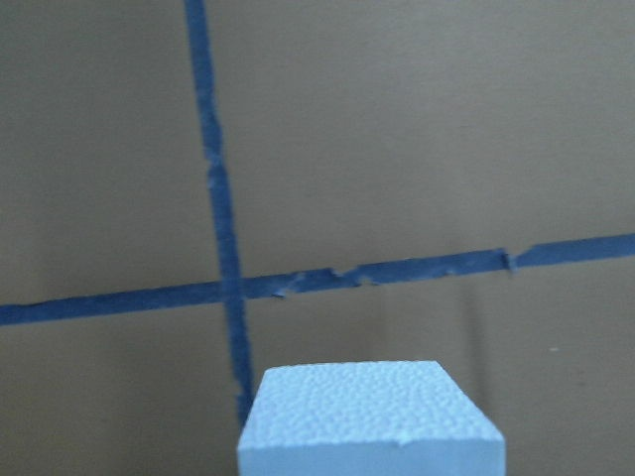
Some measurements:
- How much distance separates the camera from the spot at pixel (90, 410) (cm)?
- 20.8 cm.
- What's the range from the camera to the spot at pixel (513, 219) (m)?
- 0.205 m.
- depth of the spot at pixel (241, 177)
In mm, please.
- 211 mm.
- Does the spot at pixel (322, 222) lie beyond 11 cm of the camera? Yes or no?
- Yes.
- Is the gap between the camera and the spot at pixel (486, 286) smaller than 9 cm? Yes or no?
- No.
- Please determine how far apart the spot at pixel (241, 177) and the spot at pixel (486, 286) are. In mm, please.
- 121 mm.
